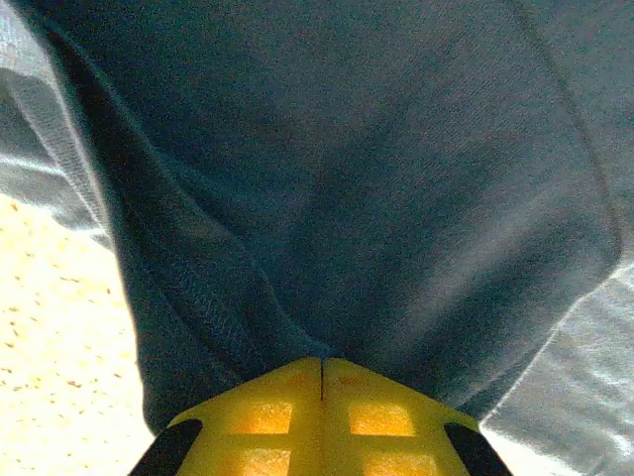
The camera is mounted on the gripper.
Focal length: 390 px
Looking at the point at (282,52) and the point at (230,427), what sits nearer the lens is the point at (230,427).
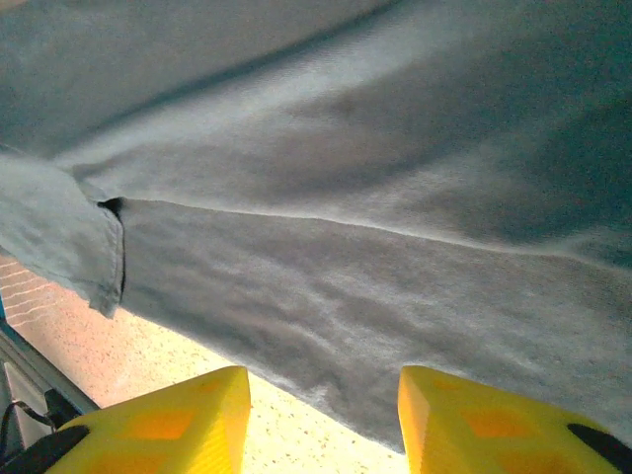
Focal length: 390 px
Looking at the point at (596,58) and the point at (211,208), what sits nearer the lens is the point at (596,58).
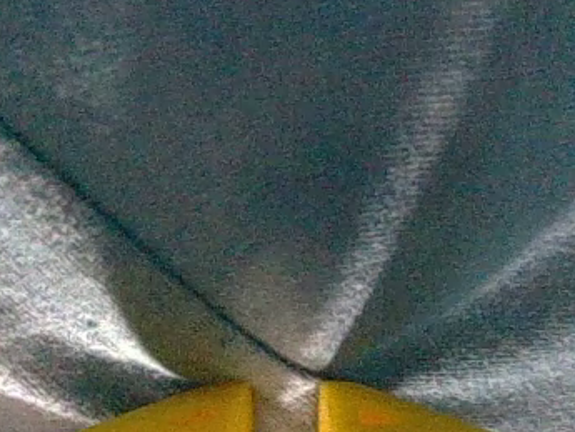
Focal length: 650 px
Looking at the point at (172,22) and the point at (25,406), what sits nearer the lens is the point at (172,22).
